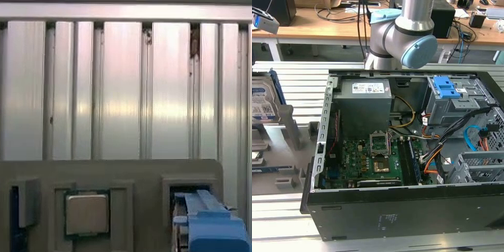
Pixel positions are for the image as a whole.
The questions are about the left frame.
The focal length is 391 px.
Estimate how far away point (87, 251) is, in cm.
30.6
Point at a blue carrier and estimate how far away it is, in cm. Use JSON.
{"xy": [215, 251], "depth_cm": 11.4}
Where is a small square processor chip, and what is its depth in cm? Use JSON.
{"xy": [86, 214], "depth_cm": 29.8}
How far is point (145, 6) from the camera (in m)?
0.32
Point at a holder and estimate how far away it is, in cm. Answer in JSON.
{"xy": [133, 182], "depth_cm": 30.5}
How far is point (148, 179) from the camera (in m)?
0.31
